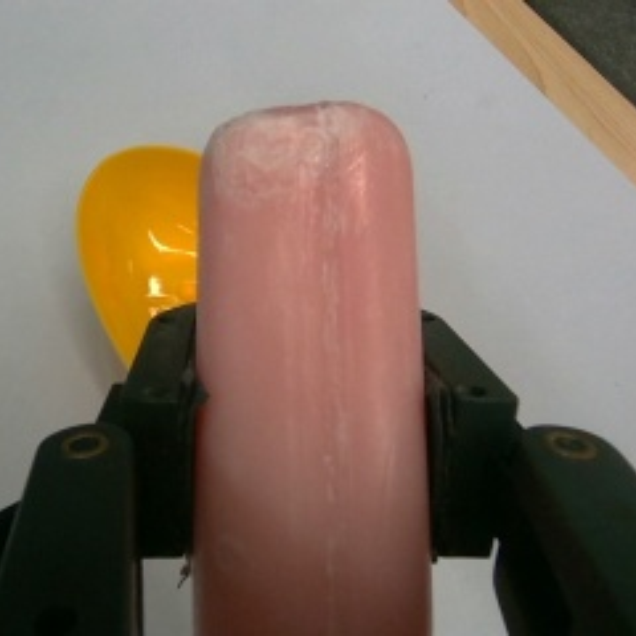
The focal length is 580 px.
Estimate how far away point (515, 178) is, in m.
0.27
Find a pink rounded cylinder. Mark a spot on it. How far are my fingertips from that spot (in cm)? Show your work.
Where the fingertips would meet: pixel (288, 351), depth ≈ 11.2 cm
Pink rounded cylinder: pixel (311, 536), depth ≈ 7.1 cm
Ahead = object depth - fingertip depth = 7.1 - 11.2 = -4.1 cm
Right of the fingertips ≈ 0.0 cm
Down from the fingertips ≈ 2.0 cm
Straight-line distance = √(ahead² + right² + down²) = √((-4.1)² + 0.0² + 2.0²) = 4.6 cm
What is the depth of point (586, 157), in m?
0.28
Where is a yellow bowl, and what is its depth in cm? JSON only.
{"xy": [136, 231], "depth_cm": 20.6}
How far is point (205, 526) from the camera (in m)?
0.08
